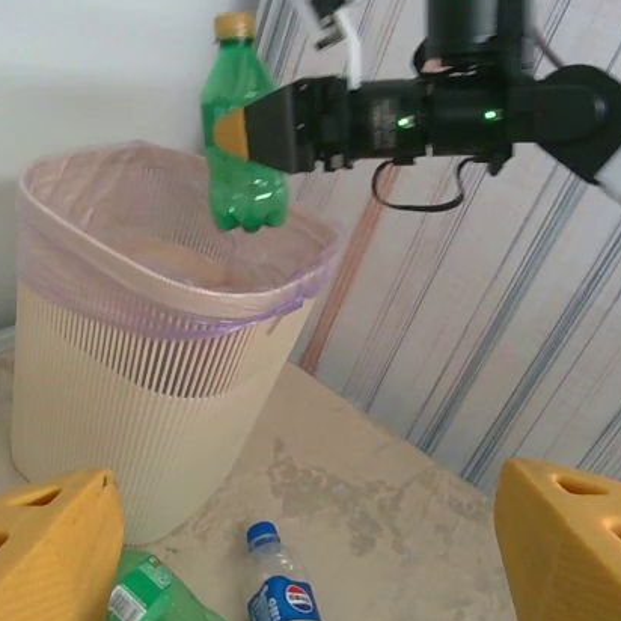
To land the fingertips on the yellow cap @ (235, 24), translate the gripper 4.9 centimeters to the left, 4.8 centimeters up and 38.7 centimeters forward.
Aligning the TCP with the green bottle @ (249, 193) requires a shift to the left.
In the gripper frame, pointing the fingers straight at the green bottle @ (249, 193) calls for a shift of 4.0 centimeters to the left and 6.7 centimeters down.
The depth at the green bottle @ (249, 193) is 43.9 centimeters.
